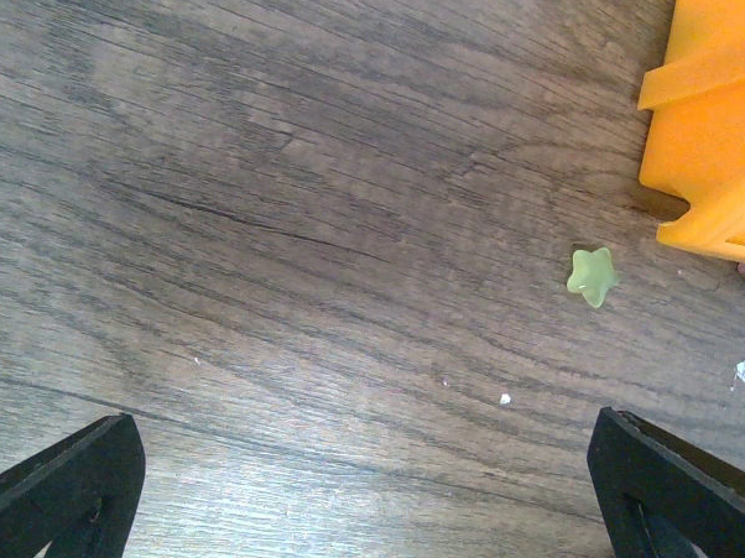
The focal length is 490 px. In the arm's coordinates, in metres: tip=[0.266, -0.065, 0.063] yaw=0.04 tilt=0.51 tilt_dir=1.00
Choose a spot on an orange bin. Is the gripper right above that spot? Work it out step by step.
Orange bin: at (698, 161)
Where the gripper would land: (310, 375)
Gap right in the image ≈ 0.123 m
Gap up in the image ≈ 0.067 m
Image right, in the arm's axes = (cos(yaw), sin(yaw)) = (cos(0.04), sin(0.04)) = (0.999, 0.040)
Image up, in the arm's axes = (-sin(yaw), cos(yaw)) = (-0.040, 0.999)
Move = gap right × image right + gap up × image up = 0.123 × (0.999, 0.040) + 0.067 × (-0.040, 0.999) = (0.120, 0.072) m
Goal = tip + move = (0.266, -0.065) + (0.120, 0.072) = (0.386, 0.007) m
Distance to move = √(0.120² + 0.072²) = 0.140 m
Lined up (within 0.02 m)? 0.140 ≥ 0.02, so no
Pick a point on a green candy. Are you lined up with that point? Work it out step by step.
Green candy: at (594, 276)
Where the gripper would land: (310, 375)
Gap right in the image ≈ 0.102 m
Gap up in the image ≈ 0.029 m
Image right, in the arm's axes = (cos(yaw), sin(yaw)) = (cos(0.04), sin(0.04)) = (0.999, 0.040)
Image up, in the arm's axes = (-sin(yaw), cos(yaw)) = (-0.040, 0.999)
Move = gap right × image right + gap up × image up = 0.102 × (0.999, 0.040) + 0.029 × (-0.040, 0.999) = (0.101, 0.033) m
Goal = tip + move = (0.266, -0.065) + (0.101, 0.033) = (0.367, -0.032) m
Distance to move = √(0.101² + 0.033²) = 0.106 m
Lined up (within 0.02 m)? 0.106 ≥ 0.02, so no
